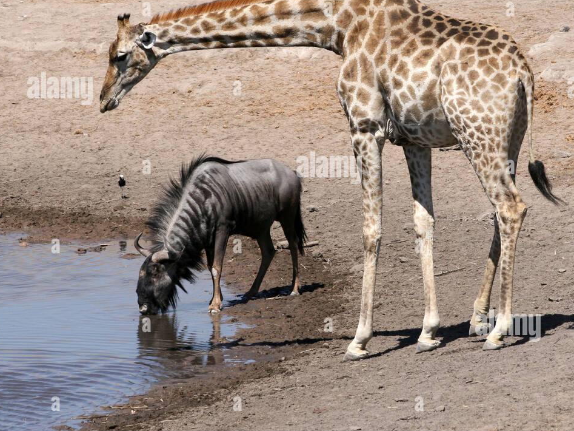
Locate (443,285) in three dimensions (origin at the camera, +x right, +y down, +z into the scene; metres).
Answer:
(1.71, 0.76, 10.22)

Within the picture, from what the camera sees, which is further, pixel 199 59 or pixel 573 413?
pixel 199 59

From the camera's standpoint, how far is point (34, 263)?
12.0 m

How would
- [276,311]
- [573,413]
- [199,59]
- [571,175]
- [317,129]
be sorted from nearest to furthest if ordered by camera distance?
1. [573,413]
2. [276,311]
3. [571,175]
4. [317,129]
5. [199,59]

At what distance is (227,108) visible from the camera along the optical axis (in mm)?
16904

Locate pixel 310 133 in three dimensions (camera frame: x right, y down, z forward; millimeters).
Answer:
(385, -1370, 15653)

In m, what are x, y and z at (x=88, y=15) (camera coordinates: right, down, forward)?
(-4.27, -4.31, 20.41)

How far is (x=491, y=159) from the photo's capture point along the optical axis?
301 inches

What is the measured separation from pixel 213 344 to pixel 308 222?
393 cm

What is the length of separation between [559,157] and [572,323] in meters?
5.75

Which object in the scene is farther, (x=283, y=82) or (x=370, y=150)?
(x=283, y=82)

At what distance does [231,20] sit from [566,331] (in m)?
4.04

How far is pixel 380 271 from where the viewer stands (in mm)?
11079

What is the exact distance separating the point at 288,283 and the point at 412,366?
3.83 metres

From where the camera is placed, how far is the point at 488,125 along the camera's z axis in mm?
7589

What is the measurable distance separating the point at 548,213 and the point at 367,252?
4291 mm

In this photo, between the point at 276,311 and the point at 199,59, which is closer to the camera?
the point at 276,311

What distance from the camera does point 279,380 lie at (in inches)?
315

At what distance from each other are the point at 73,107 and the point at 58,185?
3053 millimetres

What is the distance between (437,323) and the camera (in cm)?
814

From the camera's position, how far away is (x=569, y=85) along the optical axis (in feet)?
51.0

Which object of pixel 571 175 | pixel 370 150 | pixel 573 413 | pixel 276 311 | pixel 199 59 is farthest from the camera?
pixel 199 59

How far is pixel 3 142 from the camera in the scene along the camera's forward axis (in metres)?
16.5
